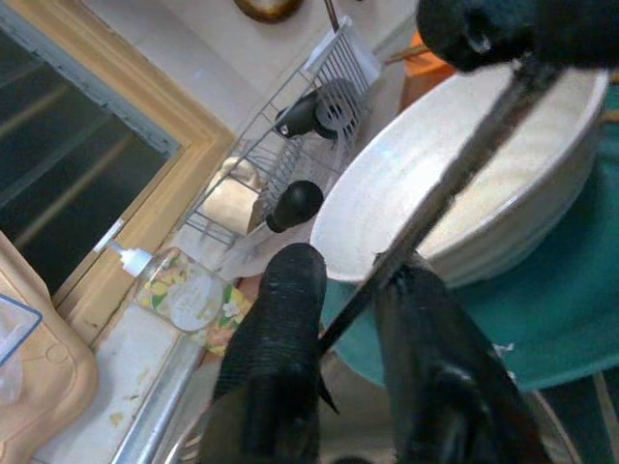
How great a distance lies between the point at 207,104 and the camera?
0.736 metres

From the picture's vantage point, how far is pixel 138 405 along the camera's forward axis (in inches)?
17.87

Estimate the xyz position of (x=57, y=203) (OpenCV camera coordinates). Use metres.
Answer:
(-0.370, -0.047, 0.564)

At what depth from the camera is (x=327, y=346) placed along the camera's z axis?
0.095 meters

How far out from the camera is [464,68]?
6.5 centimetres

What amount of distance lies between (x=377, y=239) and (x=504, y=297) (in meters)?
0.091

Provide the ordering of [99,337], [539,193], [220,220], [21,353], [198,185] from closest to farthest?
[539,193] < [21,353] < [99,337] < [220,220] < [198,185]

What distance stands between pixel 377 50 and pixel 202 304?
1.878 ft

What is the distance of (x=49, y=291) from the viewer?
0.498 metres

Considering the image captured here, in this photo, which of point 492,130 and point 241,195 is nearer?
point 492,130

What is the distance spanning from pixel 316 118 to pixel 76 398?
42.8 centimetres

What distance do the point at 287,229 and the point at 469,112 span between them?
261 millimetres

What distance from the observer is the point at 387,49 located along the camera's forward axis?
0.698m

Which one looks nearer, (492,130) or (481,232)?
(492,130)

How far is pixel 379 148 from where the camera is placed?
0.274 meters

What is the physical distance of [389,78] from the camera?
1.958 feet

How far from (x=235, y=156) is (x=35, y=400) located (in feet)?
1.548

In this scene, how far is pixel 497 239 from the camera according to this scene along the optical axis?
0.145 metres

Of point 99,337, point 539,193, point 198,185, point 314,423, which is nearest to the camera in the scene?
point 314,423

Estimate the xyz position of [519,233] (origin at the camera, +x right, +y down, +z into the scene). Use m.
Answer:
(0.079, -0.001, 0.149)

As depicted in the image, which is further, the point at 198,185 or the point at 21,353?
the point at 198,185

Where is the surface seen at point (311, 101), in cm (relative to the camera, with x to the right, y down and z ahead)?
(-0.1, -20.6, 60.3)

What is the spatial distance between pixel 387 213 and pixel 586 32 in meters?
0.215
